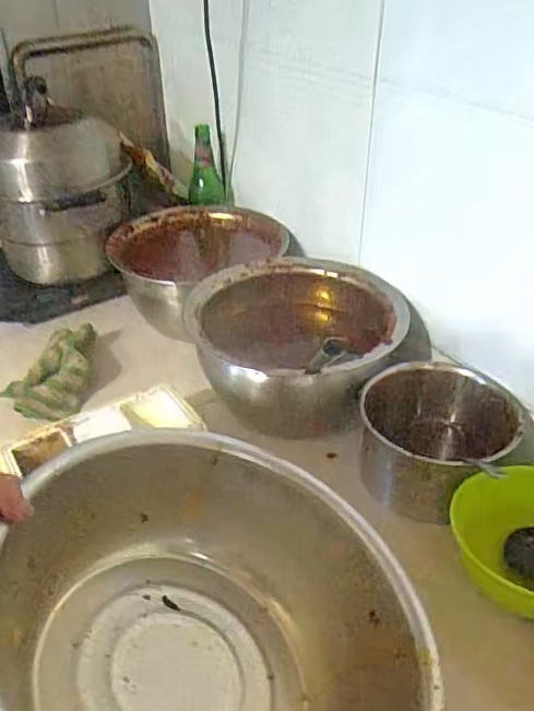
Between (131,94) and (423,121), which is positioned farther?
(131,94)

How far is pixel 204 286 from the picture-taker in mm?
901

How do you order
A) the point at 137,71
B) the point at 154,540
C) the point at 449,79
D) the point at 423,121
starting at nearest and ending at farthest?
the point at 154,540 < the point at 449,79 < the point at 423,121 < the point at 137,71

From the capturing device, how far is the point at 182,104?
1.272 meters

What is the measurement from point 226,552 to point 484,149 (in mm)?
629

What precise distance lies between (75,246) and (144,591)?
0.710 metres

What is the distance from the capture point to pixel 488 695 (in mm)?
593

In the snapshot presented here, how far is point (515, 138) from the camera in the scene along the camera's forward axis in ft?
2.626

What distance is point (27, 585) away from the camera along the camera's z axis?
494 mm

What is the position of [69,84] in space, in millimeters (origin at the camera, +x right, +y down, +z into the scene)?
(-431, -584, 1344)

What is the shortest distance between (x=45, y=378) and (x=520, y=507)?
26.05 inches

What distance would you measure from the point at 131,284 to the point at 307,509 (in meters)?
0.555

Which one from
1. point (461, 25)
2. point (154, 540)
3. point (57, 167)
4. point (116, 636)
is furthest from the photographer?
point (57, 167)

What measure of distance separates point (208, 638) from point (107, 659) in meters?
0.097

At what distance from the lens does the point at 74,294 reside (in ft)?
3.711

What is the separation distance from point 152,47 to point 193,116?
0.490 feet

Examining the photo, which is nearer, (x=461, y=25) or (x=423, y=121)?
(x=461, y=25)

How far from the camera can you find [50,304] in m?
1.145

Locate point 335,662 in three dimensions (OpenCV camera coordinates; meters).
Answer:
(0.064, 0.288, 0.563)

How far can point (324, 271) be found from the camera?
0.938 m

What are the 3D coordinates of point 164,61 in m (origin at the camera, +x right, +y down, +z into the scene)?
(-0.204, -0.574, 1.234)

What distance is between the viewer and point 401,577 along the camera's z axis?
562 mm

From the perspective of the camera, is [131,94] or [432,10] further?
[131,94]
